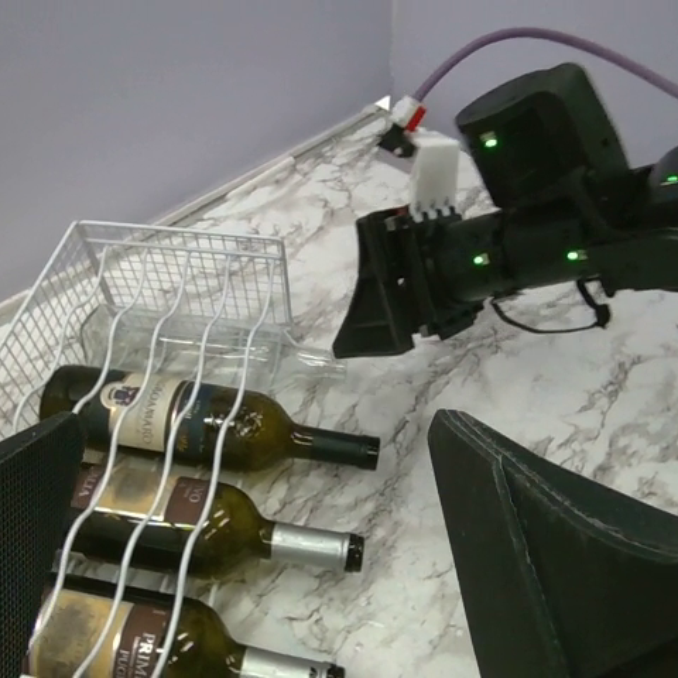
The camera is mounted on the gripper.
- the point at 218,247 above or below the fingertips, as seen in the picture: Above.
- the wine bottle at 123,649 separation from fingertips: 31.5 cm.
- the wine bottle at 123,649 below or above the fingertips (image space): Below.
